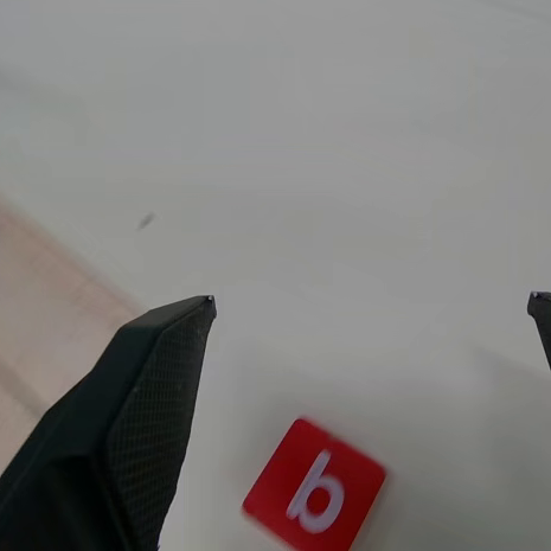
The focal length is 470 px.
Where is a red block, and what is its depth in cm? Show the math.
Location: (313, 494)
Endpoints: (268, 463), (363, 522)
Span in pixels = √((363 - 268)² + (522 - 463)²) = 112 px
True span ≈ 3.0 cm
Depth = focal length · true span / span in pixels = 470 · 3.0 / 112 = 12.6 cm
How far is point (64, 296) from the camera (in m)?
0.17
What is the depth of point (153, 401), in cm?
7.0
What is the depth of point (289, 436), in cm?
13.6
